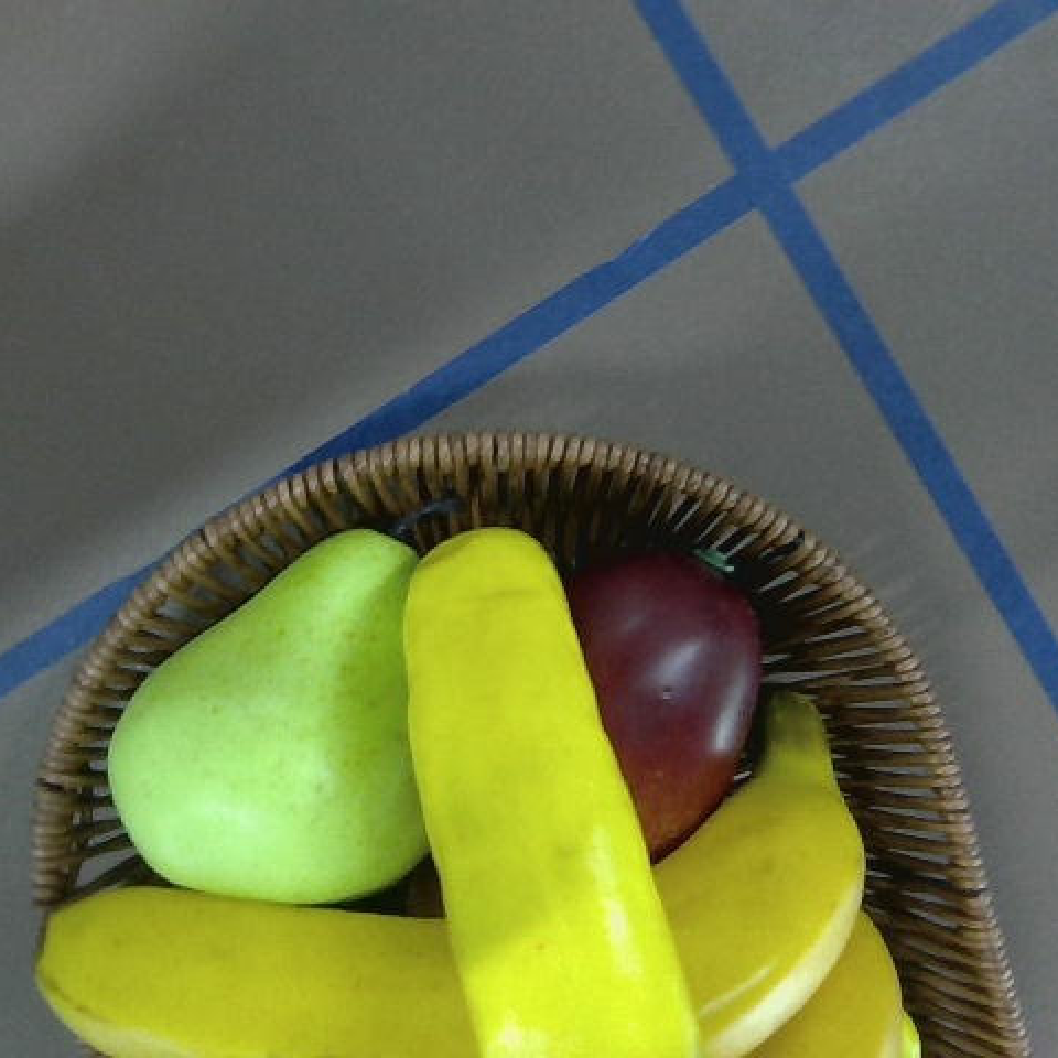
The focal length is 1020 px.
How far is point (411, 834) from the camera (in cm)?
22.0
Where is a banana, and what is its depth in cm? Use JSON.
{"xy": [763, 887], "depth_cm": 20.8}
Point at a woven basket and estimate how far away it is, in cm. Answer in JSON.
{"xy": [591, 497], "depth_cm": 24.7}
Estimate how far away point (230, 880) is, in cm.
21.6
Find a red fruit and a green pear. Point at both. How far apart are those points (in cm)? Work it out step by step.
Red fruit: at (671, 640), depth ≈ 22.7 cm
Green pear: at (258, 748), depth ≈ 21.2 cm
Difference across the image ≈ 9.1 cm
Depth difference = 22.7 - 21.2 = 1.5 cm
Distance = √(difference across the image² + depth difference²) = √(9.1² + 1.5²) = 9.2 cm
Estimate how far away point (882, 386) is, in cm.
27.1
